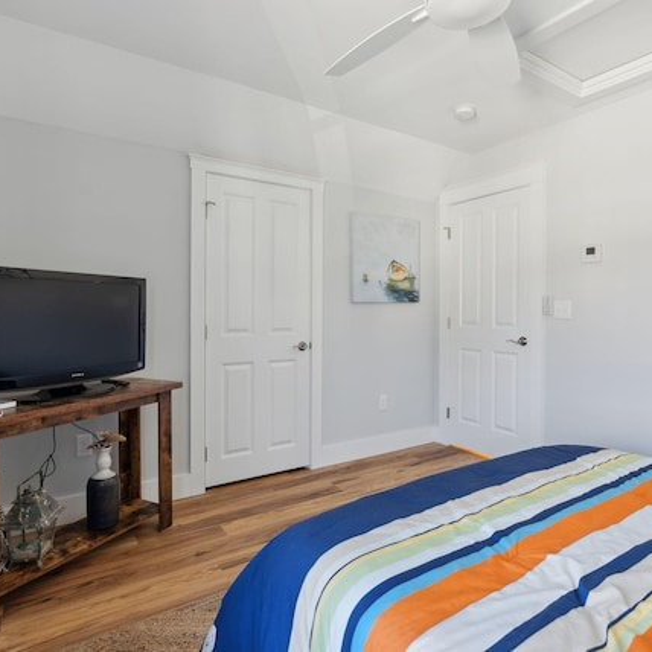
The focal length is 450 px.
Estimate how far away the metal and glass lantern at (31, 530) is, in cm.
186.7
